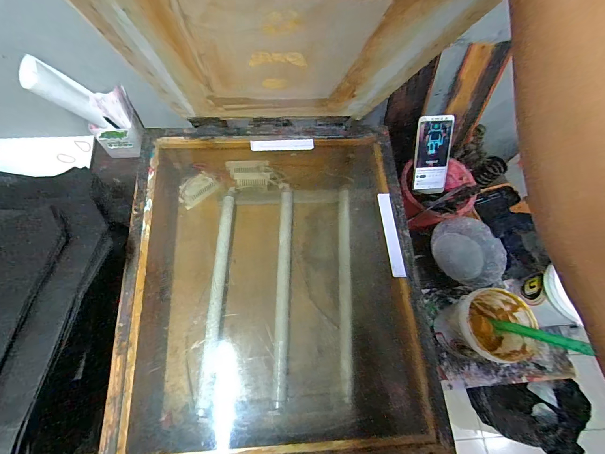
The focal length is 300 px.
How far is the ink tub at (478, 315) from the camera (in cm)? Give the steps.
Edges: (433, 326), (538, 326)
Real size ≈ 20.1 cm
Size in pixels = 538 - 433 = 105 px
Distance from the camera = focal length * real size / size in pixels = 300 * 20.1 / 105 = 57.4 cm
